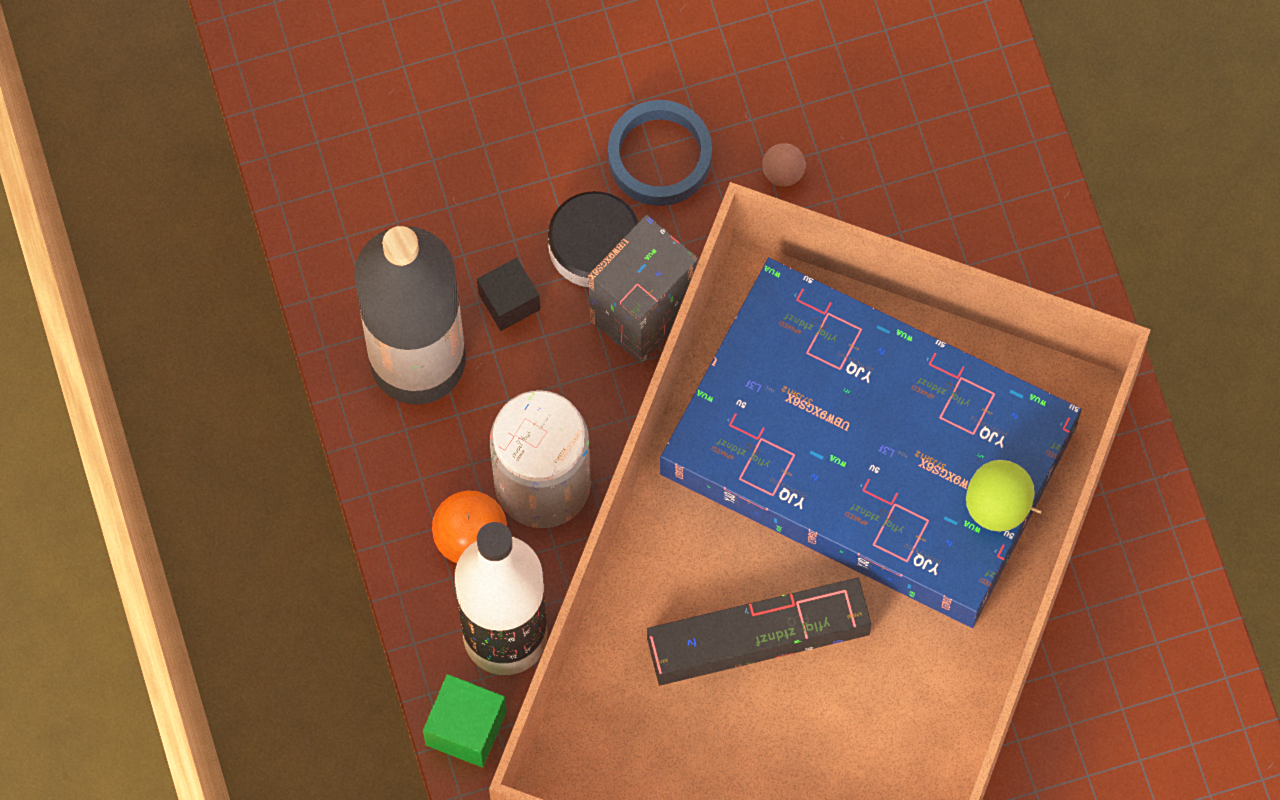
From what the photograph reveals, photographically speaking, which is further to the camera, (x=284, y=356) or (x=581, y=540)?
(x=284, y=356)

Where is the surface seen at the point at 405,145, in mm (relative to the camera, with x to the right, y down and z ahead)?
(-218, -237, 4557)

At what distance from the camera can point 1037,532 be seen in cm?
443.4

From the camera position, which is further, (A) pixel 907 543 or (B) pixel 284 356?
(B) pixel 284 356

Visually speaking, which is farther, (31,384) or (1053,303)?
(31,384)

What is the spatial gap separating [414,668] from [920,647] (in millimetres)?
455

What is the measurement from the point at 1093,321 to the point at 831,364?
0.240 metres

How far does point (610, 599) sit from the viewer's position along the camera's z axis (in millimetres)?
4416

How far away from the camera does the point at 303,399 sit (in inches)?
212.21

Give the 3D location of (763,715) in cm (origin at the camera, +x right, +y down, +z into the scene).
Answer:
(11.0, 28.2, 438.2)

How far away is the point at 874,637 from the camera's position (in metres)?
4.404

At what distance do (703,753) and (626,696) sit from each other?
87 mm

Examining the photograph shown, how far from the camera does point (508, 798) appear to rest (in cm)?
424.8

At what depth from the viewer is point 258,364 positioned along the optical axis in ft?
17.727

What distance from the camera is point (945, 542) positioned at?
14.348 ft

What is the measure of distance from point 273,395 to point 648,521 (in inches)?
41.11

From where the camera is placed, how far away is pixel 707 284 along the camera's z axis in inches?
175.34
